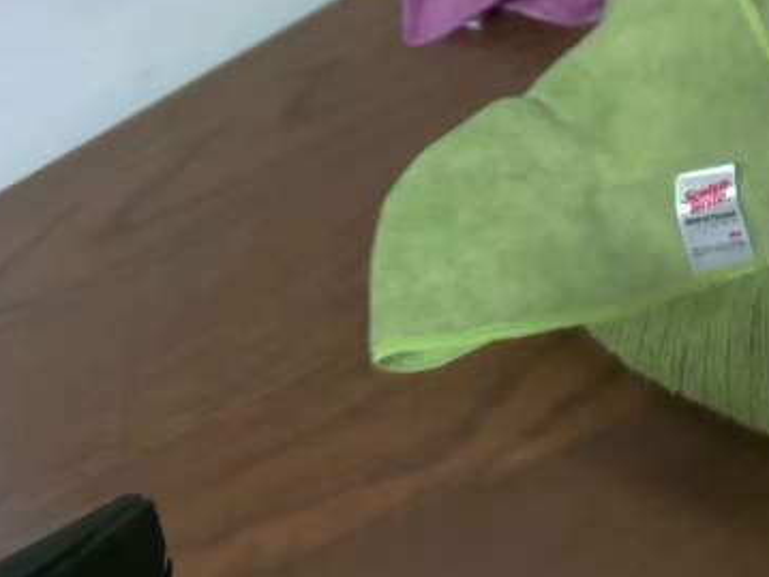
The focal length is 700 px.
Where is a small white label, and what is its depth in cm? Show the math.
Position in the image: (714, 228)
Edges: (680, 226), (743, 213)
Apparent span = √((743 − 680)² + (226 − 213)²) = 64 px
True span ≈ 2.1 cm
Distance = focal length × true span ÷ apparent span = 700 × 2.1 ÷ 64 = 23.0 cm
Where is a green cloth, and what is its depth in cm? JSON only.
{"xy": [752, 69], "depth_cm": 26.8}
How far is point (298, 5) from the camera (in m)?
0.463
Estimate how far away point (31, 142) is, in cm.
48.5
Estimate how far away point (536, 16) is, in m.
0.360
